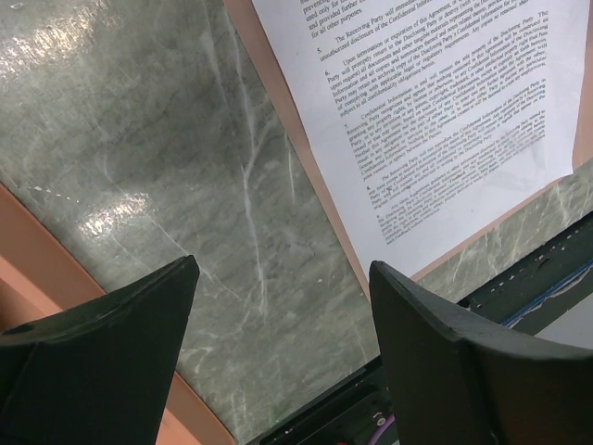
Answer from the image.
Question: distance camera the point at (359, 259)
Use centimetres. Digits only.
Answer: 27.5

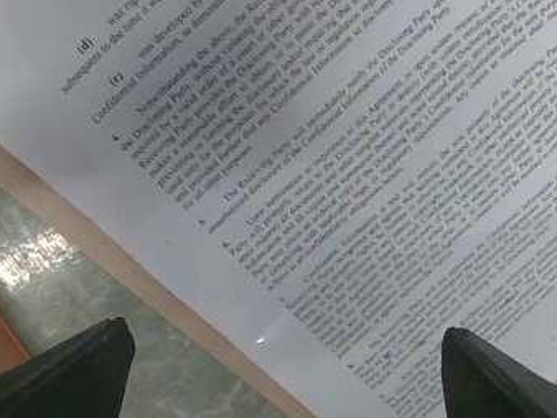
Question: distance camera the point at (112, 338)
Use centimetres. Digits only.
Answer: 14.1

